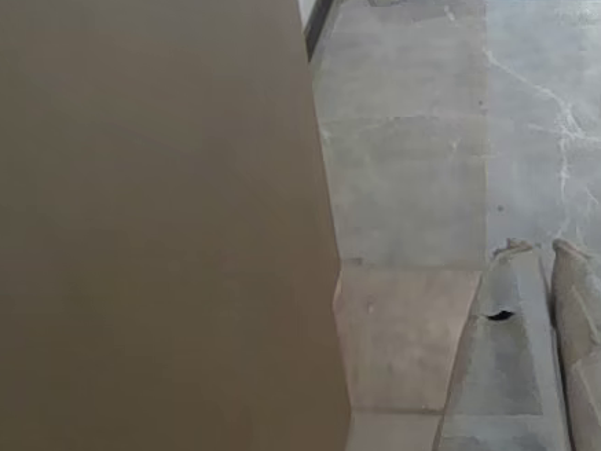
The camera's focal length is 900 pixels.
<question>is the spot at <336, 138> closer than 0.9 metres to the camera
(yes/no)</question>
<answer>no</answer>
<question>Compare the depth of the spot at <172, 226> and the spot at <528, 95>; which is closer to the camera?</question>
<answer>the spot at <172, 226></answer>
<question>Checking: how far is the spot at <519, 114> from my camera right now (metres)?</question>
<answer>about 1.47 metres</answer>
<question>which one closer to camera, the spot at <26, 162> or the spot at <381, 227>?</question>
<answer>the spot at <26, 162></answer>
<question>From where this photo was taken, how far away is the spot at <348, 435> (metres)?</question>
<answer>about 1.00 metres</answer>
<question>How far is it from the spot at <528, 95> over to the spot at <26, 162> (metres)?</question>
<answer>about 1.25 metres</answer>
<question>Estimate, in the real 3D scene, the distance from the spot at <348, 435> to the spot at <519, 114>. In metres, please.</question>
<answer>about 0.70 metres</answer>
